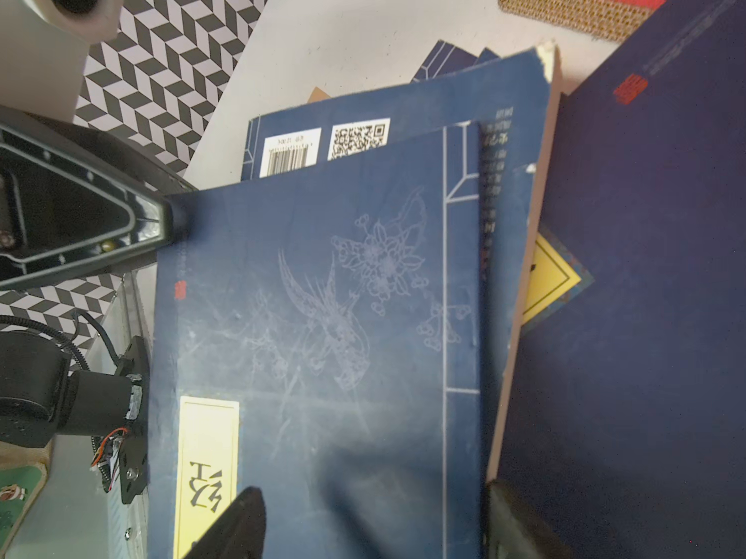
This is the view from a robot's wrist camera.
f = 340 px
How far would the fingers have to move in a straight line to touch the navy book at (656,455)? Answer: 80 mm
